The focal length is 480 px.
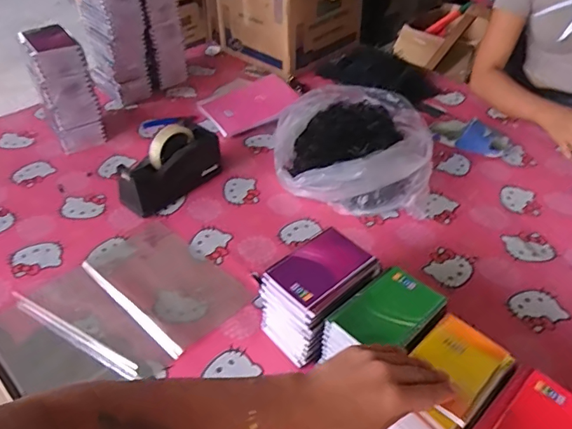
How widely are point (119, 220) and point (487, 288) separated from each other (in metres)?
0.67

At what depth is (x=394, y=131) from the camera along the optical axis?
3.304 feet

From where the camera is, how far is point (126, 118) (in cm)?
120.1

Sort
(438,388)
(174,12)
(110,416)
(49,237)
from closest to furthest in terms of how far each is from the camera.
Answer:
(110,416) < (438,388) < (49,237) < (174,12)

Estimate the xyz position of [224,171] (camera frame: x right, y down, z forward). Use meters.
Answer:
(-0.130, -0.093, 1.027)

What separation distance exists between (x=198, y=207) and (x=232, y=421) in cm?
57.5

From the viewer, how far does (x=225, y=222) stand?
36.19 inches

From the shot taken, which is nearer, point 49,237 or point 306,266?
point 306,266

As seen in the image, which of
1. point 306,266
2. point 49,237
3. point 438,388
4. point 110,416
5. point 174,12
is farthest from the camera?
point 174,12

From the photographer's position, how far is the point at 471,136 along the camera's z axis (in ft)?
3.59

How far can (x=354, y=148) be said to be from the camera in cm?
98.7

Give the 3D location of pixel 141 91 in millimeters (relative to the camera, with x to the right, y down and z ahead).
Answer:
(-383, -325, 1279)

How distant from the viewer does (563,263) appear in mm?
848

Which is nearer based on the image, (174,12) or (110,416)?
(110,416)

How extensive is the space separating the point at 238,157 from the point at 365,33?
94.4 centimetres

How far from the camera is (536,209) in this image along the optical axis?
955mm

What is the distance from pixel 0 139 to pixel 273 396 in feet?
3.28

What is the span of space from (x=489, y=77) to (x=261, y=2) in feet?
2.09

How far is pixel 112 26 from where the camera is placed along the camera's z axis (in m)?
1.18

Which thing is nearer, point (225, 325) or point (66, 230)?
point (225, 325)

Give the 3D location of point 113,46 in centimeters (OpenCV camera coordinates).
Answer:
(-42.5, -41.6, 119.1)

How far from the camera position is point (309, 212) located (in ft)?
3.04

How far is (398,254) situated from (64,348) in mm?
560
